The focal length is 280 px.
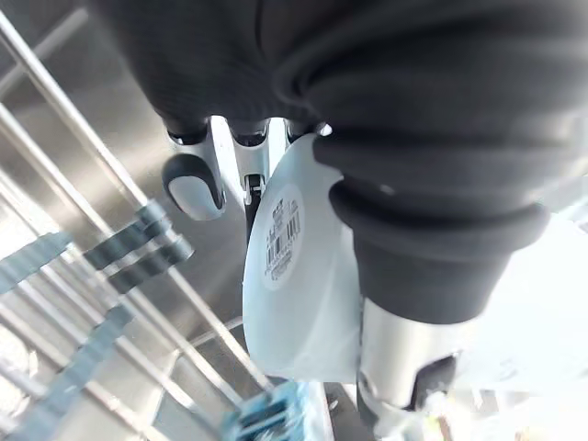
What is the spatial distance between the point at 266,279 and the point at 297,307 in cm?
2.2

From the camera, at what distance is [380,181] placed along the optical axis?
0.170 ft

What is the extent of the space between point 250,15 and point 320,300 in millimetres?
66

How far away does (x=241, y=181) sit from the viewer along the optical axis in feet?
0.478

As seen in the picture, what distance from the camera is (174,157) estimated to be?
116 millimetres

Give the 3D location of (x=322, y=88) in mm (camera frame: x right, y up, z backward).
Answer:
(4, 27, -53)

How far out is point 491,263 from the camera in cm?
6.1

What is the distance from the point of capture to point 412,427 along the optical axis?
83 mm

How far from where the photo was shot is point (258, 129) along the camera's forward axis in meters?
0.117

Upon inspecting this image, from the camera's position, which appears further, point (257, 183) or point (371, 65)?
point (257, 183)

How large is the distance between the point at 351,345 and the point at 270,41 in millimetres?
80

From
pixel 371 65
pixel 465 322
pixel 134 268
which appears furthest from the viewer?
pixel 134 268

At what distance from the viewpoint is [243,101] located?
0.071 meters

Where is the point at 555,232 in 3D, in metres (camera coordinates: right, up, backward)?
(0.083, -0.001, -0.091)

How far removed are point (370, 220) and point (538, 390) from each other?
10.7 centimetres

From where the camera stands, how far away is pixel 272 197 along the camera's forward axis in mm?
108

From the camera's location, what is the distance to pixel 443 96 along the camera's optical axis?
0.042m

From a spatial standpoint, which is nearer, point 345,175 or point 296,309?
point 345,175

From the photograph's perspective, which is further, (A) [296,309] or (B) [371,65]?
(A) [296,309]

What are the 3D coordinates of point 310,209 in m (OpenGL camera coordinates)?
(0.003, 0.006, -0.084)

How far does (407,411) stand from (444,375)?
18mm

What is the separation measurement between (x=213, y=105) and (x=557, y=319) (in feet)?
0.425

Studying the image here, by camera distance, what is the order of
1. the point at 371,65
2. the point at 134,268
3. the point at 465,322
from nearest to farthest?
1. the point at 371,65
2. the point at 465,322
3. the point at 134,268
